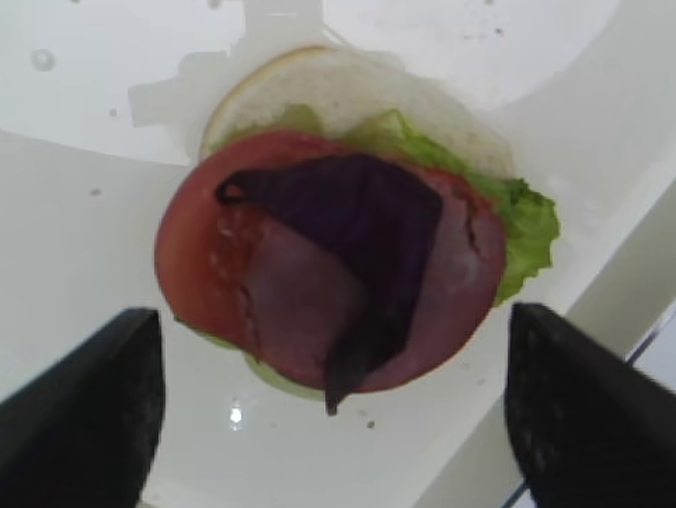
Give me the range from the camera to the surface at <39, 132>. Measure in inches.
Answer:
7.3 inches.
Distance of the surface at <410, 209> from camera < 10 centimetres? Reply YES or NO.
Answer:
NO.
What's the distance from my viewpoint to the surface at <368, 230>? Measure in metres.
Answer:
0.150 metres.
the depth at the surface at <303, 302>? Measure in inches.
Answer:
6.4 inches.
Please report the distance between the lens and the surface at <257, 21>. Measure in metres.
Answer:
0.179 metres.
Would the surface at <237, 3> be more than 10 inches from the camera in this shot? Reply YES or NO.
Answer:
NO.
